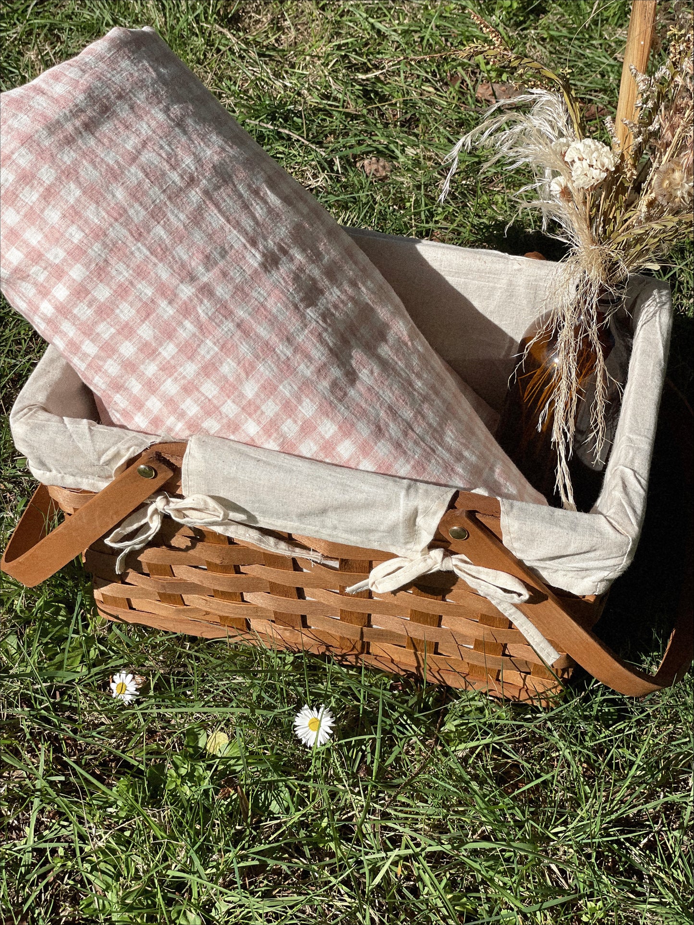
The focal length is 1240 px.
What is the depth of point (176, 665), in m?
0.981
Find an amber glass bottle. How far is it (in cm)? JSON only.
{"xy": [531, 409], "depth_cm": 90.1}
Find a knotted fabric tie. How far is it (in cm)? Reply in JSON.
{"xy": [196, 517], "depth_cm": 79.3}
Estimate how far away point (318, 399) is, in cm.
79.4
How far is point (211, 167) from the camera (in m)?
0.805
